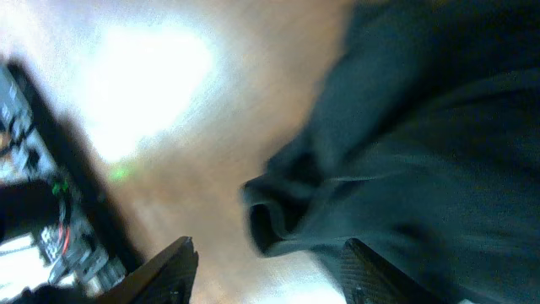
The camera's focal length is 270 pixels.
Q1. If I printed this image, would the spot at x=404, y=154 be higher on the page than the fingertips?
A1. yes

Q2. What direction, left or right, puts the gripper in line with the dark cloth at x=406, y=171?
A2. right

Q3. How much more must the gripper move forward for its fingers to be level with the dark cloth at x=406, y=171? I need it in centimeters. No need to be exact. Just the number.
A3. 7

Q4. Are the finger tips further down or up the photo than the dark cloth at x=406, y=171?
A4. down

